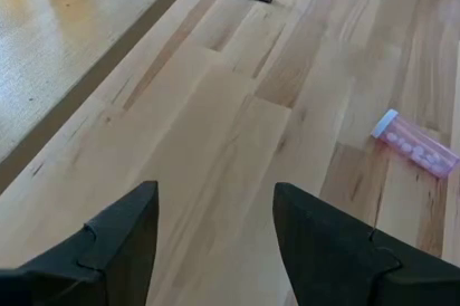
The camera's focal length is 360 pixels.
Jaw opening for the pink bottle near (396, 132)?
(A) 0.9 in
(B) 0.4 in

(A)

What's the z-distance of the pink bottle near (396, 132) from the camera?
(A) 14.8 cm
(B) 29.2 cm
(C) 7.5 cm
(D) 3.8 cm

(B)

